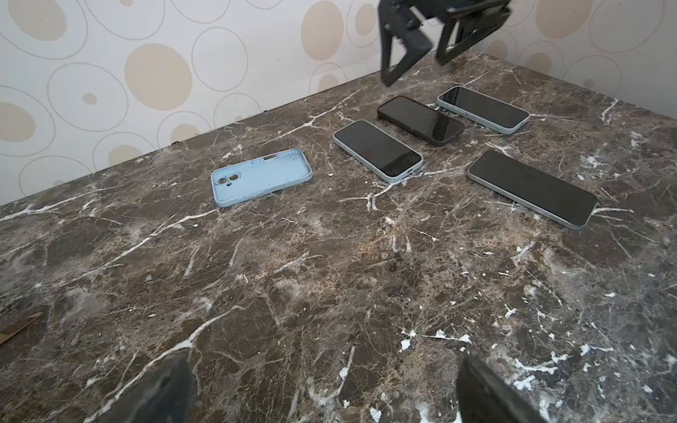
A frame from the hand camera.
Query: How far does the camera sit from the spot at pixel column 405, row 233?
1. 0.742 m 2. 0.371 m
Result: 2.
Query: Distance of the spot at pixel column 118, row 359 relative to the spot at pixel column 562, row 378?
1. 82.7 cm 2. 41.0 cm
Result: 2.
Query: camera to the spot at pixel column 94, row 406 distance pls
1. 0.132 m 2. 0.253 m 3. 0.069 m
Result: 2.
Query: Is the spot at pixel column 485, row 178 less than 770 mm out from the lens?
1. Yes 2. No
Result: 1.
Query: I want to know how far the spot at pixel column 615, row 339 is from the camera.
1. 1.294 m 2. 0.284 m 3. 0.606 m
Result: 2.
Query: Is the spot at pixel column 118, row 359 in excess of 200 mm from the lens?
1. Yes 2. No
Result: 1.
